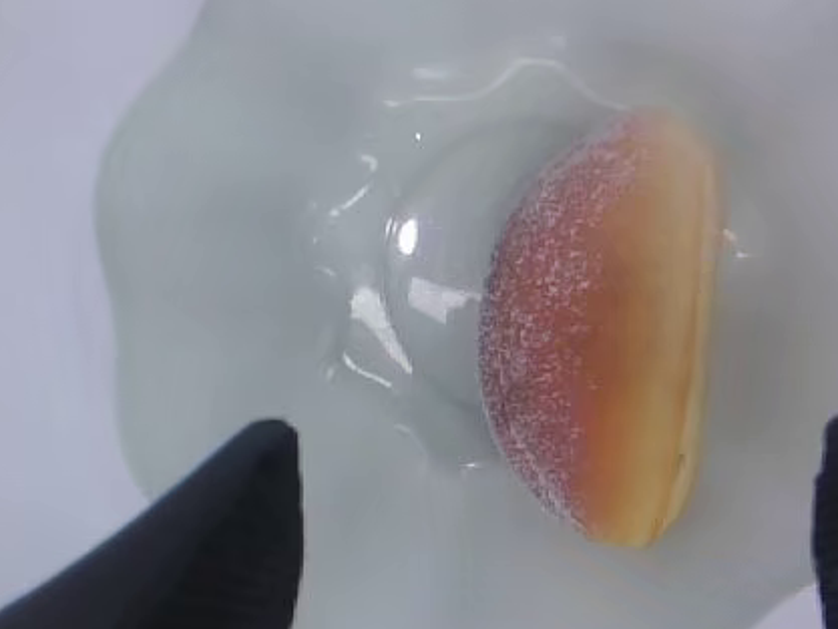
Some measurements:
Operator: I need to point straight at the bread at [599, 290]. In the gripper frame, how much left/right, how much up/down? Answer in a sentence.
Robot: You'd move 1.1 cm to the right and 2.8 cm down.
